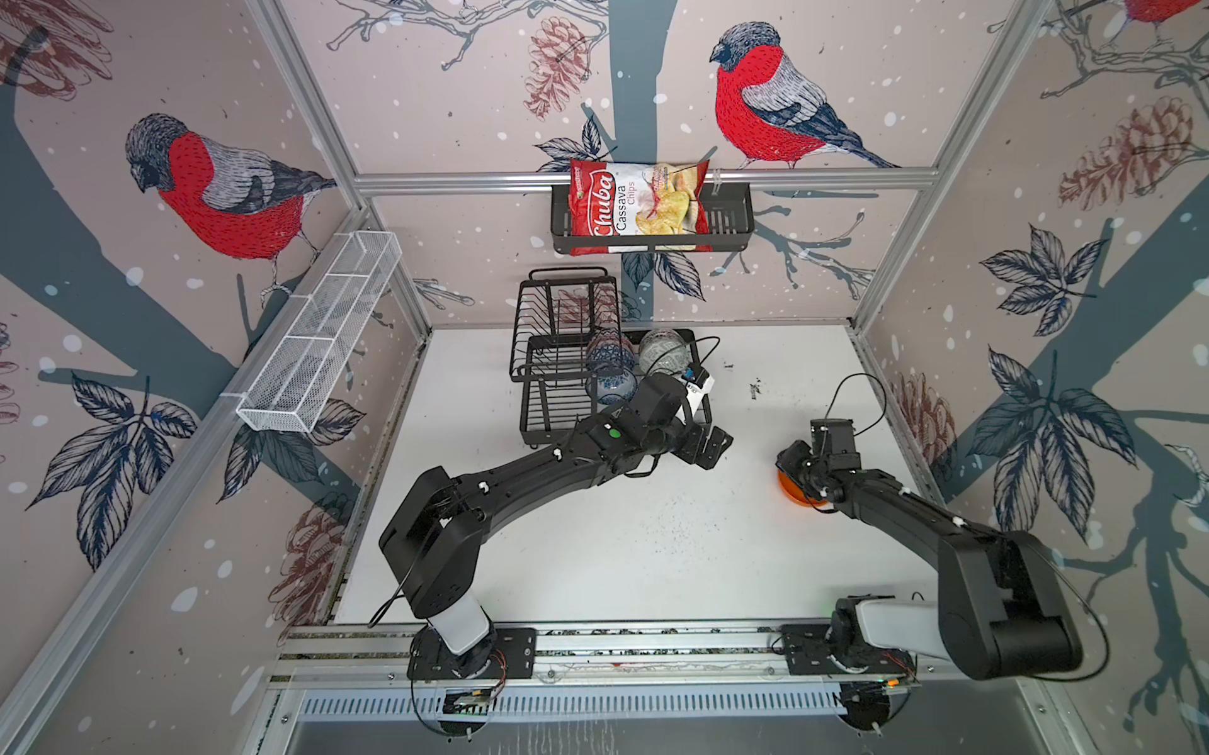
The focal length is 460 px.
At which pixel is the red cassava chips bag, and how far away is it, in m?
(607, 198), 0.905 m
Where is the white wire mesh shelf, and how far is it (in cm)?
(297, 378), 73.0 cm
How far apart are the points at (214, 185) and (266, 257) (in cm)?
12.4
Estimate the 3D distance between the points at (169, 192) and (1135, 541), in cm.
135.0
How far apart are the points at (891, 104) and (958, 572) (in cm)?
83.6
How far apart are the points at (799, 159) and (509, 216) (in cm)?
64.3
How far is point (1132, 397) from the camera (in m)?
0.645
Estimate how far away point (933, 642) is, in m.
0.500
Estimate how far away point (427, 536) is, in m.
0.470
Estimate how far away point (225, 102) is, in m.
0.697
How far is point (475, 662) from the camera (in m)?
0.656
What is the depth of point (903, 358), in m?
1.123
